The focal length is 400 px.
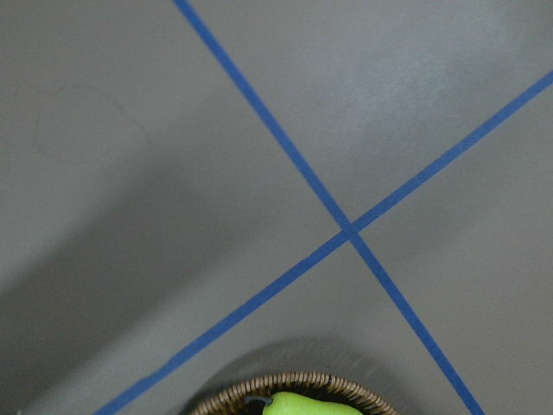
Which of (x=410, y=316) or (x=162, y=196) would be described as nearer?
(x=162, y=196)

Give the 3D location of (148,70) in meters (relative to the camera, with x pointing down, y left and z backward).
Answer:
(-0.104, 0.099, -0.306)

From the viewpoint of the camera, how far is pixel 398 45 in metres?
0.335

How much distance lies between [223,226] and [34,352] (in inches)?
6.58

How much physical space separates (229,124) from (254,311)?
15.0 cm

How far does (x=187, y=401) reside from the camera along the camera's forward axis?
1.017ft

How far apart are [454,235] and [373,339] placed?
0.369 ft

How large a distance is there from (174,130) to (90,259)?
117 millimetres

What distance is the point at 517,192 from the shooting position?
35.0 cm

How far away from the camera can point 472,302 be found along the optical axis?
344 millimetres

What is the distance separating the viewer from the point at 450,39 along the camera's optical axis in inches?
13.46

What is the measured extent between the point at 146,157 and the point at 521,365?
0.365 meters

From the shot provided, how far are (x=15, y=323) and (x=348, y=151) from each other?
28.6 centimetres

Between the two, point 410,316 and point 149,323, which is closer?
point 149,323

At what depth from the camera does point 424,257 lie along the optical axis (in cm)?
33.8

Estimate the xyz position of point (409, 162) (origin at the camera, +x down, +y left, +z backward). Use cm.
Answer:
(-3.6, -11.2, -33.6)

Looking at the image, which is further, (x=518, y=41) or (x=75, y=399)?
(x=518, y=41)

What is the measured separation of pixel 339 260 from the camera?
0.327 meters

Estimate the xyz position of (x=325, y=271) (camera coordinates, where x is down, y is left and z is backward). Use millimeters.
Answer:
(54, -40, -326)

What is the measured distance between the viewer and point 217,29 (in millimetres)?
314

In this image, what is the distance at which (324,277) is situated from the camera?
1.069 feet
